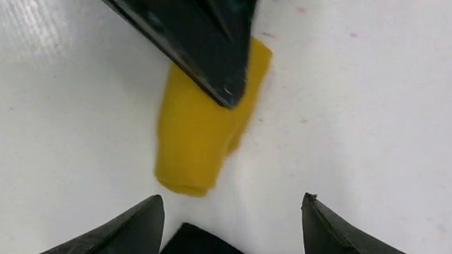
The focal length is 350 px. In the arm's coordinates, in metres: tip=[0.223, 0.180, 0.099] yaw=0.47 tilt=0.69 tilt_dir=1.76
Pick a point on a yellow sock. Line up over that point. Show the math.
Yellow sock: at (200, 131)
Going straight down, the gripper lands at: (217, 176)
Offset right in the picture ≈ -0.010 m
Offset up in the picture ≈ 0.026 m
Picture right, in the arm's axes = (cos(yaw), sin(yaw)) = (cos(0.47), sin(0.47)) = (0.892, 0.453)
Picture up, in the arm's axes = (-sin(yaw), cos(yaw)) = (-0.453, 0.892)
Move = offset right × picture right + offset up × picture up = -0.010 × (0.892, 0.453) + 0.026 × (-0.453, 0.892) = (-0.021, 0.019) m
Target = tip + move = (0.223, 0.180) + (-0.021, 0.019) = (0.202, 0.199) m
Length of the move = √((-0.021)² + 0.019²) = 0.028 m
Lined up already (within 0.02 m)? 0.028 ≥ 0.02, so no
